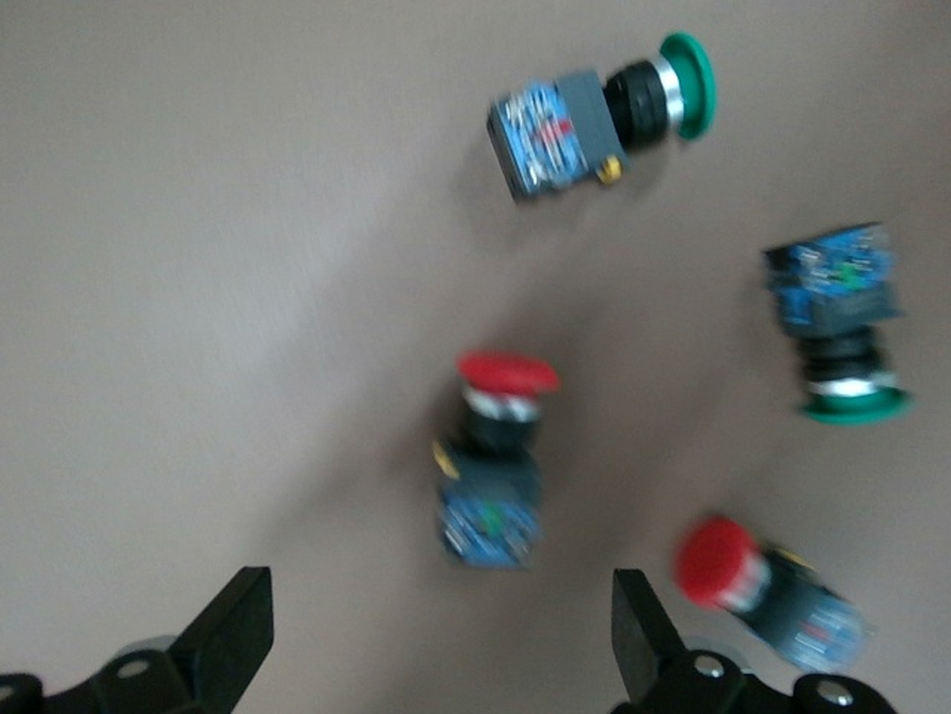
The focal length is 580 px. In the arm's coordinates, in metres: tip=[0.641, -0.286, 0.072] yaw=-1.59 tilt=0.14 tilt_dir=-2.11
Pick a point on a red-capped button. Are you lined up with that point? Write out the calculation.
Red-capped button: at (497, 372)
Spot straight below the gripper: (433, 482)
Gap right in the image ≈ 0.024 m
Gap up in the image ≈ 0.050 m
Image right, in the arm's axes = (cos(yaw), sin(yaw)) = (cos(-1.59), sin(-1.59)) = (-0.019, -1.000)
Image up, in the arm's axes = (-sin(yaw), cos(yaw)) = (1.000, -0.019)
Move = gap right · image right + gap up · image up = 0.024 · (-0.019, -1.000) + 0.050 · (1.000, -0.019) = (0.050, -0.025) m
New position = tip + move = (0.641, -0.286) + (0.050, -0.025) = (0.691, -0.311) m
Length of the move = √(0.050² + (-0.025)²) = 0.056 m
Lined up (within 0.02 m)? 0.056 ≥ 0.02, so no
